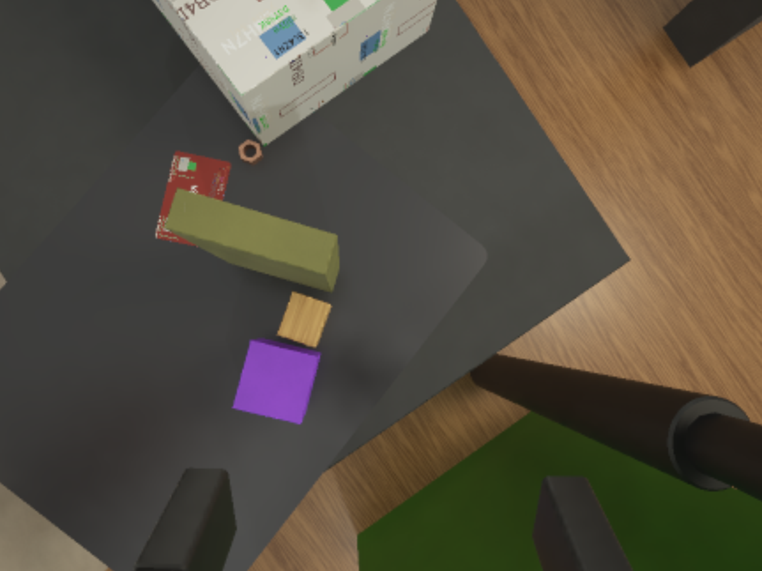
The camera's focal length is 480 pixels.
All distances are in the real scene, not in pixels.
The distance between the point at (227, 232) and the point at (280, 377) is 15 centimeters.
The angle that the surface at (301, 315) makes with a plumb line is 90°.
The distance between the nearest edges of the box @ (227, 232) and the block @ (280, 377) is 6 centimeters.
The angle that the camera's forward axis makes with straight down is 6°.
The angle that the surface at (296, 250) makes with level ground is 0°.
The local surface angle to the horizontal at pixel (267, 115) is 90°.
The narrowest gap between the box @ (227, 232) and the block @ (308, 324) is 1 centimeter.
